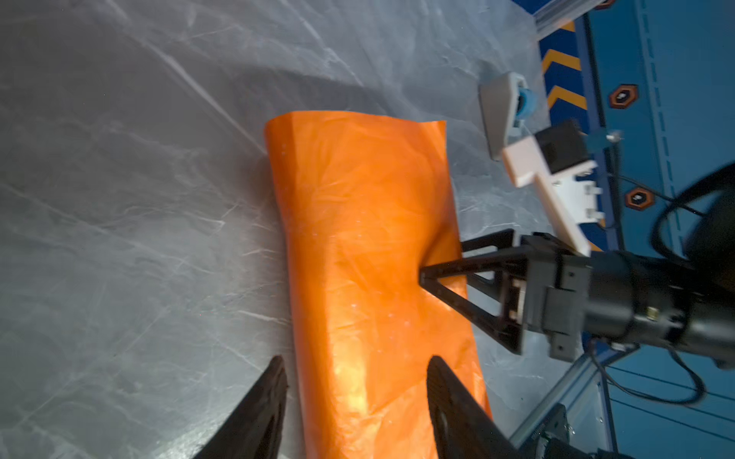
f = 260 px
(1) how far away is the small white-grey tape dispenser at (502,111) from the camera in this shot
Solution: 15.7 inches or so.
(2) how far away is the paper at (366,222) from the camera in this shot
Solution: 7.3 inches or so.
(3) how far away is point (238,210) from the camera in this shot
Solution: 8.2 inches or so.
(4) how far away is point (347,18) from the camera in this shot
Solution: 11.3 inches or so.
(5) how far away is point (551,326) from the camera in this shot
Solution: 6.4 inches or so.
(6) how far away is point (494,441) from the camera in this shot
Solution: 2.3 inches or so.
